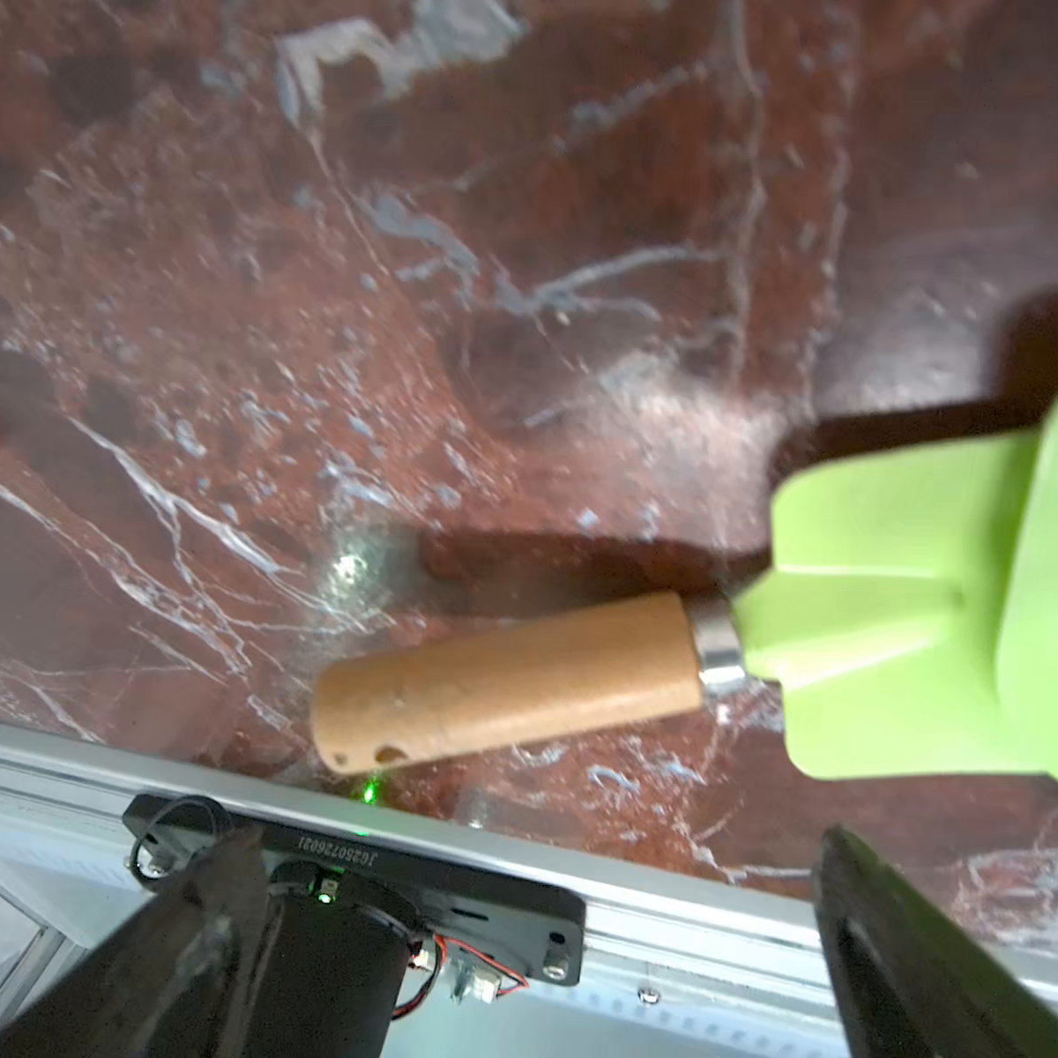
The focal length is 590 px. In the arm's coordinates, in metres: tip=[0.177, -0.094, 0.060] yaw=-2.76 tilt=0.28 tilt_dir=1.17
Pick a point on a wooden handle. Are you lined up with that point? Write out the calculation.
Wooden handle: at (600, 666)
Going straight down, the gripper lands at: (565, 706)
Offset right in the image ≈ 0.006 m
Offset up in the image ≈ 0.006 m
Image right, in the arm's axes = (cos(yaw), sin(yaw)) = (cos(-2.76), sin(-2.76)) = (-0.928, -0.372)
Image up, in the arm's axes = (-sin(yaw), cos(yaw)) = (0.372, -0.928)
Move = offset right * image right + offset up * image up = 0.006 * (-0.928, -0.372) + 0.006 * (0.372, -0.928) = (-0.003, -0.008) m
Target = tip + move = (0.177, -0.094) + (-0.003, -0.008) = (0.174, -0.102) m
Length of the move = sqrt((-0.003)^2 + (-0.008)^2) = 0.009 m
Lined up (within 0.02 m)? 0.009 < 0.02, so yes
